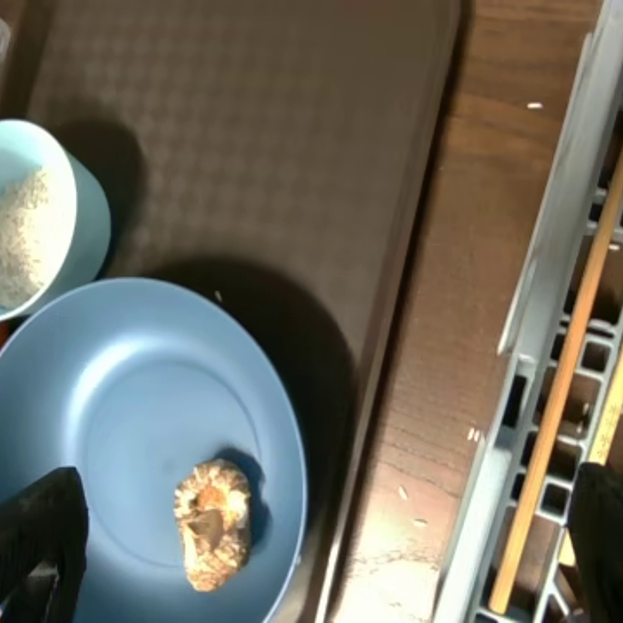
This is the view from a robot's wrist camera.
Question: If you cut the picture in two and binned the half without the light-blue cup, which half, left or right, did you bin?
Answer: Right.

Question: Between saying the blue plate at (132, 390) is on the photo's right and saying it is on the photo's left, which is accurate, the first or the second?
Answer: The second.

